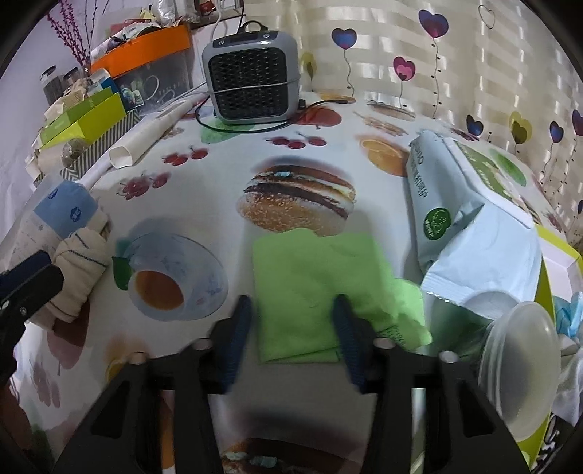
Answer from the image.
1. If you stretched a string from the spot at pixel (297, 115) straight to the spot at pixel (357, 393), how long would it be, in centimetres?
Approximately 33 cm.
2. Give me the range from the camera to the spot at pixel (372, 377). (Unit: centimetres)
The depth is 6 cm.
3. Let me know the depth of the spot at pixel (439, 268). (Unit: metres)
Roughly 0.10 m from the viewpoint.
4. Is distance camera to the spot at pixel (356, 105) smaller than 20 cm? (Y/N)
N
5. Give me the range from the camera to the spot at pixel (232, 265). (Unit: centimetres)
The depth is 15 cm.
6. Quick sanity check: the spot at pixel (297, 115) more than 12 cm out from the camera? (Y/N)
Y
